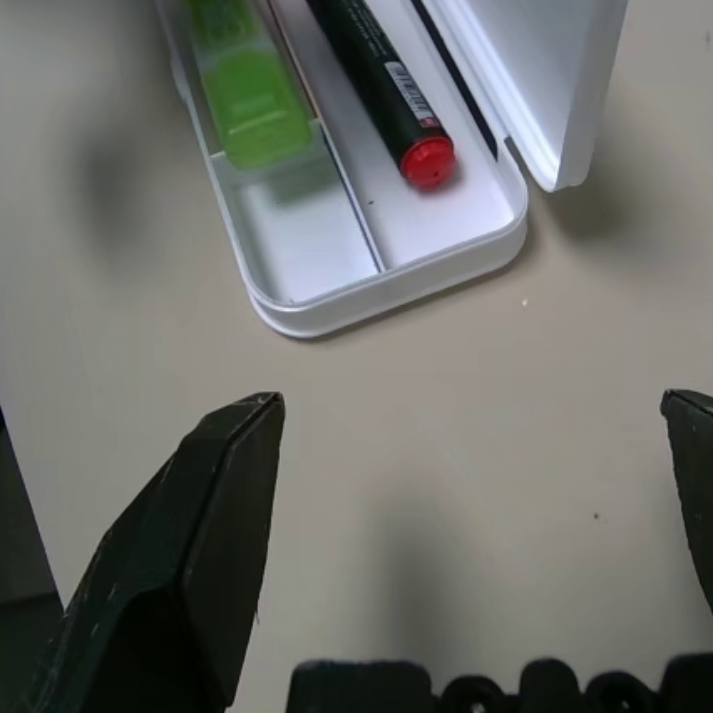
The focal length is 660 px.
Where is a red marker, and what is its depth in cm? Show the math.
Position in the image: (374, 76)
Endpoints: (356, 90), (403, 64)
Size in pixels = sqrt((403 - 356)**2 + (90 - 64)**2) = 54 px
Physical size ~ 1.7 cm
Distance from the camera = focal length * physical size / size in pixels = 660 * 1.7 / 54 = 20.8 cm
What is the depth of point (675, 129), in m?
0.215
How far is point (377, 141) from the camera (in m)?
0.216
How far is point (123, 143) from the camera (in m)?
0.224
